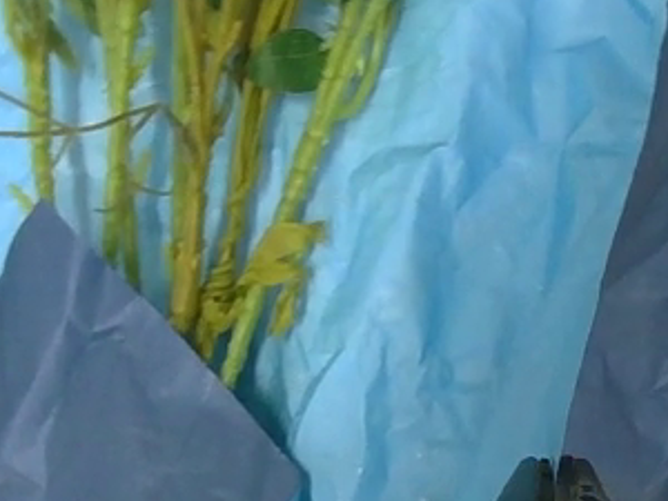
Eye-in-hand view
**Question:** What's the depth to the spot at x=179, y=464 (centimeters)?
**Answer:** ~29.0 cm

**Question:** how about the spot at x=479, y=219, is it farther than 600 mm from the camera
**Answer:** no

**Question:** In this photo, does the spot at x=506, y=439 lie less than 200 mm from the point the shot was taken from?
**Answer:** no

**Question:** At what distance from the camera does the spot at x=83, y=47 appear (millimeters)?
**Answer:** ~341 mm

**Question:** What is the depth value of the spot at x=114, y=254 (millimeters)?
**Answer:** ~323 mm

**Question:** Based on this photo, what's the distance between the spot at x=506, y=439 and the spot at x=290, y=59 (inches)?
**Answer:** ~5.1 in

